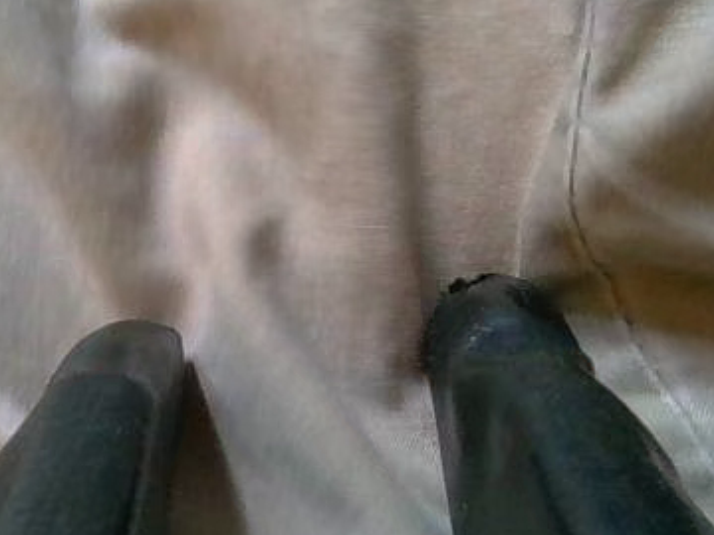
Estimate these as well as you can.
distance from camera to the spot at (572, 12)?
~9.0 cm.
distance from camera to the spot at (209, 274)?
~10.0 cm.
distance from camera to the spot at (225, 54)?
~9.9 cm.
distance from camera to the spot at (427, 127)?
~9.7 cm.
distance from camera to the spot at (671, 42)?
~8.2 cm.
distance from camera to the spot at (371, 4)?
~9.4 cm.
